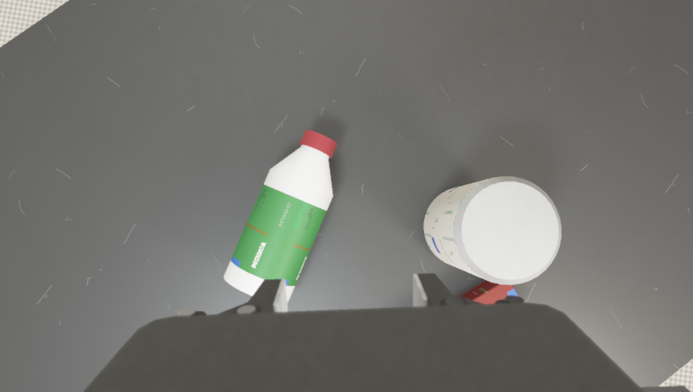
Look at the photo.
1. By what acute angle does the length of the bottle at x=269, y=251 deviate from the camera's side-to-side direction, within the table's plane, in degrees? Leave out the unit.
67
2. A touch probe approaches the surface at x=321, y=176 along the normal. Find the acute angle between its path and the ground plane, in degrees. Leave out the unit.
40
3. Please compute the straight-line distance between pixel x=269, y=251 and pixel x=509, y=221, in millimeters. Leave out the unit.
179
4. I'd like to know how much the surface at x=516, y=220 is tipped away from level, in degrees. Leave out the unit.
0
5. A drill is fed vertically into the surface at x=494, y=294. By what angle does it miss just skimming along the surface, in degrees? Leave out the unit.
89
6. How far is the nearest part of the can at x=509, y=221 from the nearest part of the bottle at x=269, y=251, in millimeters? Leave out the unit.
86
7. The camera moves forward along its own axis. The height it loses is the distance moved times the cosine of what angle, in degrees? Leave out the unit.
3
